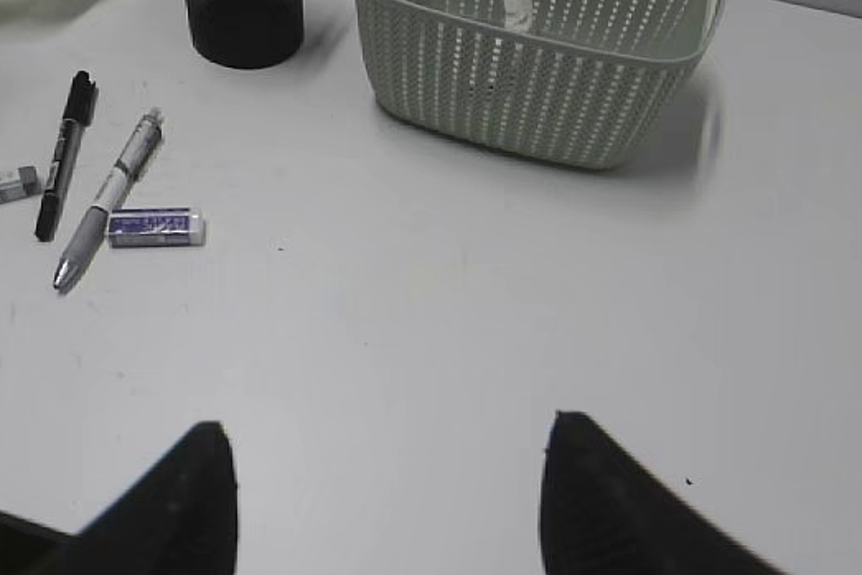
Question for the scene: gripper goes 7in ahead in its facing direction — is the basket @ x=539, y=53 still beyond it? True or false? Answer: True
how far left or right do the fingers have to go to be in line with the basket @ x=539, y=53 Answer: 3.3in right
